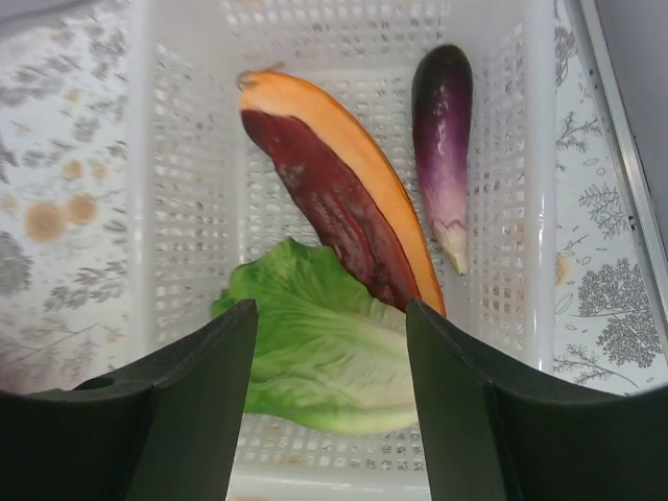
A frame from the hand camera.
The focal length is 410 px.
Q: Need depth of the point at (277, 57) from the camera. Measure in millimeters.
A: 338 millimetres.
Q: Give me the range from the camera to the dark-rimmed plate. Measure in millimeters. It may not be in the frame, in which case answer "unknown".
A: unknown
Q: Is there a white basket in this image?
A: Yes.
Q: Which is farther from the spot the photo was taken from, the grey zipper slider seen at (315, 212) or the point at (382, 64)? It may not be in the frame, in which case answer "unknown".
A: unknown
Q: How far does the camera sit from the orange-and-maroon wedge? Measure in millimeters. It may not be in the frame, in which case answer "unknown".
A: 325 millimetres.
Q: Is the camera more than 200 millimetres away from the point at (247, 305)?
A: No.
